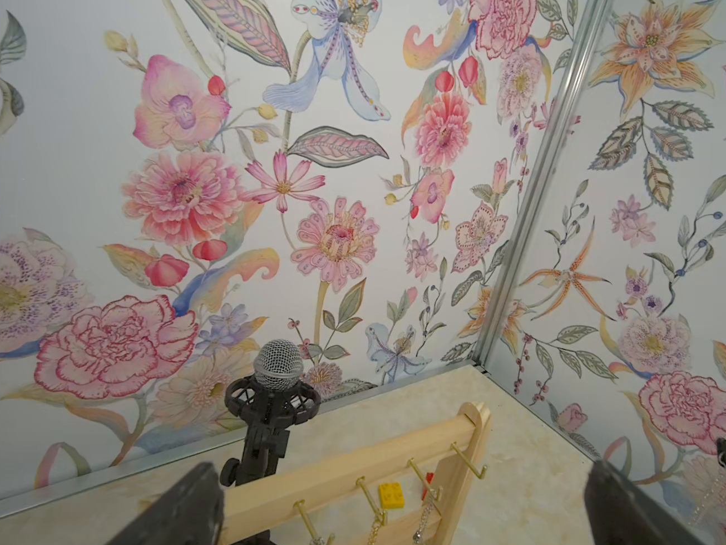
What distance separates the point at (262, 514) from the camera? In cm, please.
20.2 centimetres.
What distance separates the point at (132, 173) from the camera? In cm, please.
42.5 centimetres.
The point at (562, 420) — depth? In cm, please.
80.2 centimetres.
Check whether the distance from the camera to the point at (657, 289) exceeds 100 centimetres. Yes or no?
No.
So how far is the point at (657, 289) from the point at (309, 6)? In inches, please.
28.5 inches.
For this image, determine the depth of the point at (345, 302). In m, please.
0.654 metres.
